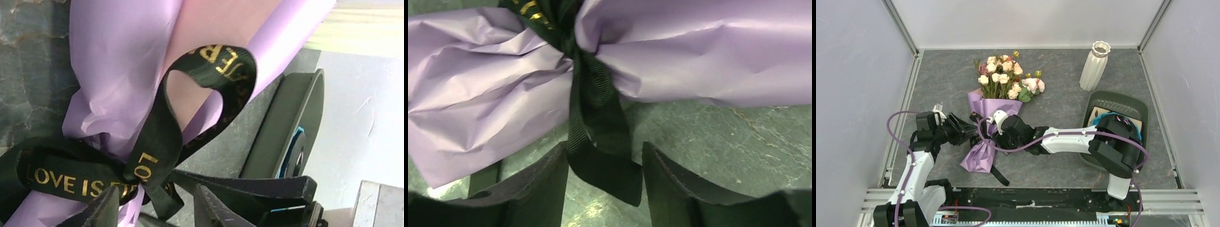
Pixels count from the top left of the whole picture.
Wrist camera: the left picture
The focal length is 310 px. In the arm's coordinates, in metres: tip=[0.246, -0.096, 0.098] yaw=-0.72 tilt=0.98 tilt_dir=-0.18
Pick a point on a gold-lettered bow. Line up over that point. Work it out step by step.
Gold-lettered bow: at (138, 163)
Going straight down, the gripper lands at: (95, 164)
Gap right in the picture ≈ 0.014 m
Gap up in the picture ≈ 0.001 m
Picture right, in the arm's axes = (cos(yaw), sin(yaw)) = (cos(-0.72), sin(-0.72)) = (0.752, -0.659)
Picture up, in the arm's axes = (-sin(yaw), cos(yaw)) = (0.659, 0.752)
Move = gap right × picture right + gap up × picture up = 0.014 × (0.752, -0.659) + 0.001 × (0.659, 0.752) = (0.011, -0.008) m
Goal = tip + move = (0.246, -0.096) + (0.011, -0.008) = (0.257, -0.104) m
Distance to move = √(0.011² + (-0.008)²) = 0.014 m
Already lined up (within 0.02 m)? 0.014 < 0.02, so yes
